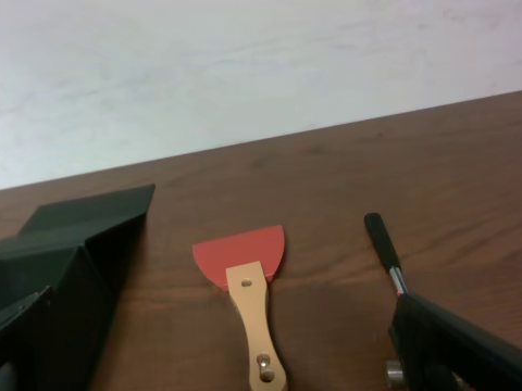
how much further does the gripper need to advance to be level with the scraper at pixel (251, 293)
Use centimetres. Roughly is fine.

The scraper at pixel (251, 293): 17 cm.

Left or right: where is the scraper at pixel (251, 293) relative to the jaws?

Looks like right.

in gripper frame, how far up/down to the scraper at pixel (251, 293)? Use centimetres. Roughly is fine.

It's 13 cm down in the gripper's frame.

